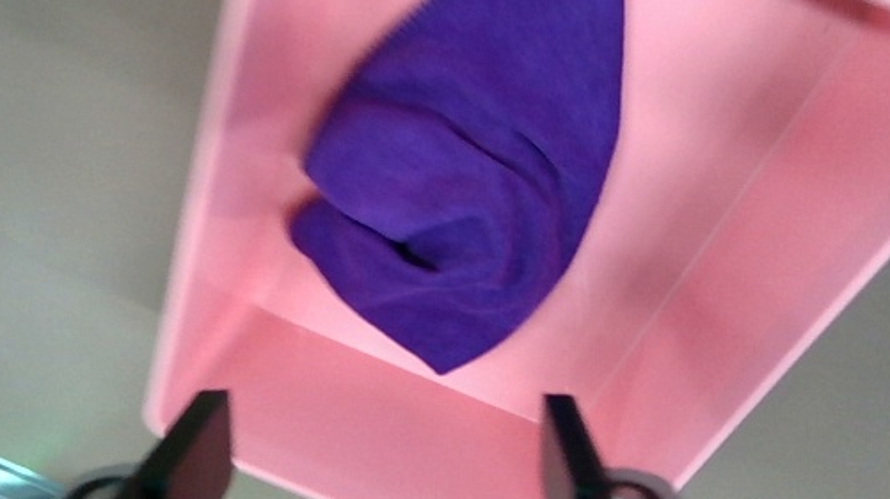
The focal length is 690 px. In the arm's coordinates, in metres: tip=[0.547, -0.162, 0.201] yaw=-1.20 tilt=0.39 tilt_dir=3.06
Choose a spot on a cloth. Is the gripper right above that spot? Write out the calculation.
Cloth: pixel (459, 158)
Spot straight below the gripper: (479, 123)
Error right in the picture: about -0.008 m
Error up in the picture: about -0.013 m
Picture right, in the arm's axes = (cos(yaw), sin(yaw)) = (cos(-1.20), sin(-1.20)) = (0.362, -0.932)
Picture up, in the arm's axes = (-sin(yaw), cos(yaw)) = (0.932, 0.362)
Move = error right * picture right + error up * picture up = -0.008 * (0.362, -0.932) + (-0.013) * (0.932, 0.362) = (-0.015, 0.003) m
Goal = tip + move = (0.547, -0.162) + (-0.015, 0.003) = (0.532, -0.159) m
Distance to move = sqrt((-0.015)^2 + 0.003^2) = 0.015 m
Lined up (within 0.02 m)? 0.015 < 0.02, so yes
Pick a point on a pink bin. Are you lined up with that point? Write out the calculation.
Pink bin: pixel (810, 105)
Spot straight below the gripper: (479, 123)
Error right in the picture: about 0.150 m
Error up in the picture: about 0.011 m
Picture right, in the arm's axes = (cos(yaw), sin(yaw)) = (cos(-1.20), sin(-1.20)) = (0.362, -0.932)
Picture up, in the arm's axes = (-sin(yaw), cos(yaw)) = (0.932, 0.362)
Move = error right * picture right + error up * picture up = 0.150 * (0.362, -0.932) + 0.011 * (0.932, 0.362) = (0.065, -0.136) m
Goal = tip + move = (0.547, -0.162) + (0.065, -0.136) = (0.612, -0.298) m
Distance to move = sqrt(0.065^2 + (-0.136)^2) = 0.151 m
Lined up (within 0.02 m)? 0.151 >= 0.02, so no
